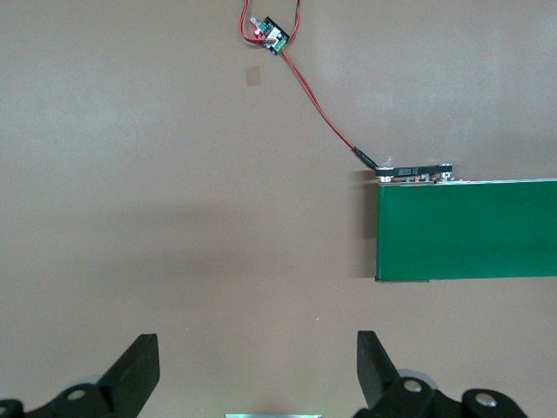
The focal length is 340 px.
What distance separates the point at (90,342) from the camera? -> 65.9 centimeters, roughly.
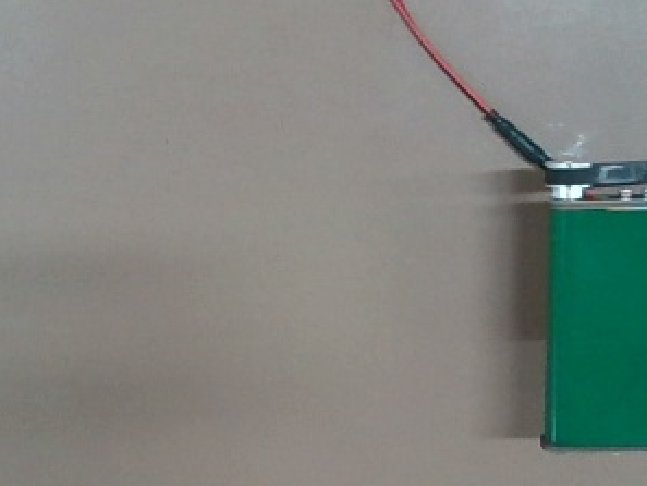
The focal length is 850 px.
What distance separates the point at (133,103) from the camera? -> 56.9 centimeters, roughly.
